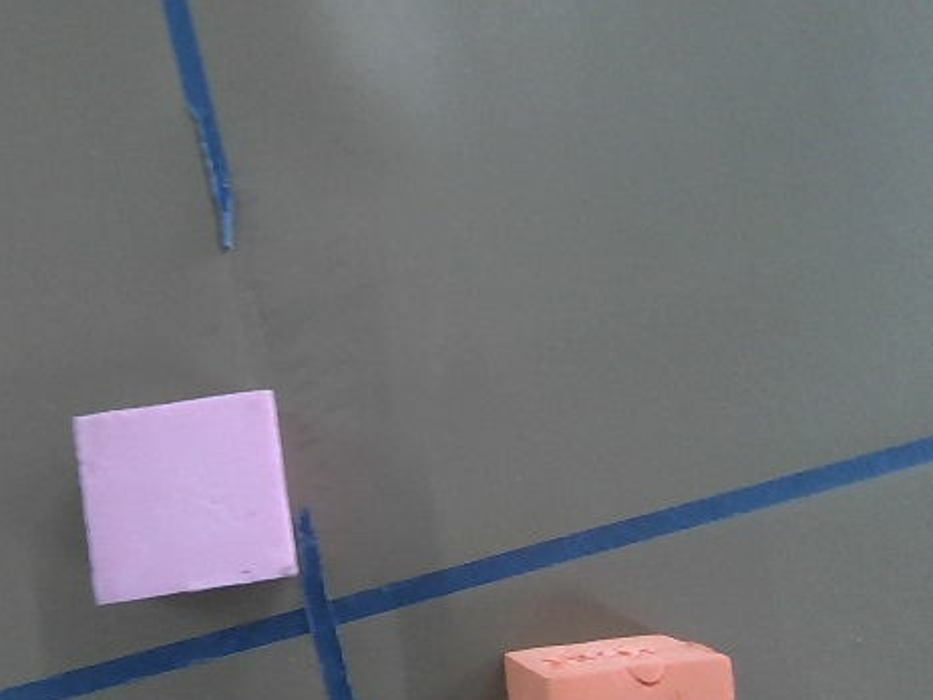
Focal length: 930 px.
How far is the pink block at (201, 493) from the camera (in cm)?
29.1
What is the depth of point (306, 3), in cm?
36.9
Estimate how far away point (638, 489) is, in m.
0.368
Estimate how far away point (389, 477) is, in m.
0.360
